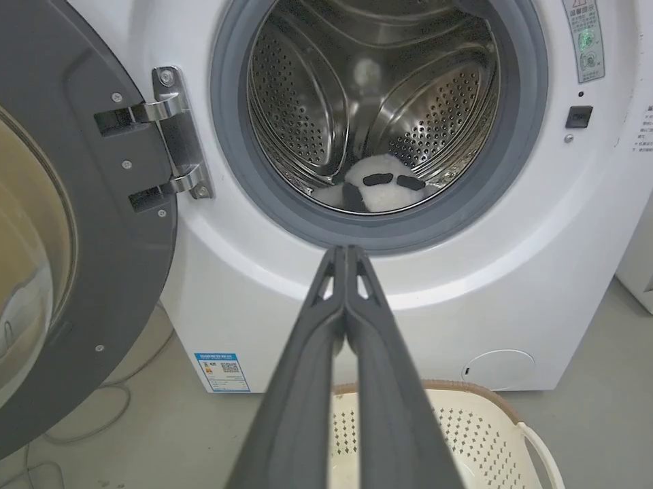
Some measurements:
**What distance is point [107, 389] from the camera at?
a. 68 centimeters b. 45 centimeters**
a

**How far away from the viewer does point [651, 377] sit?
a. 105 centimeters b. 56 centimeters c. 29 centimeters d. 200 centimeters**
b

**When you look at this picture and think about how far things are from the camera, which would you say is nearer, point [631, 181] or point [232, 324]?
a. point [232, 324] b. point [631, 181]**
b

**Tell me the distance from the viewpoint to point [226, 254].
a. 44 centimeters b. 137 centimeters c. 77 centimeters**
a

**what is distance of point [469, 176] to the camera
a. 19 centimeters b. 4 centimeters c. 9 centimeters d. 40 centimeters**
d

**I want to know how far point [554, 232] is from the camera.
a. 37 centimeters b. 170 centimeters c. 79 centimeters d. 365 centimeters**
a

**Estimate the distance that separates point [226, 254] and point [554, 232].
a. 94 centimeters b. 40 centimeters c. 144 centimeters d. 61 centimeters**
b

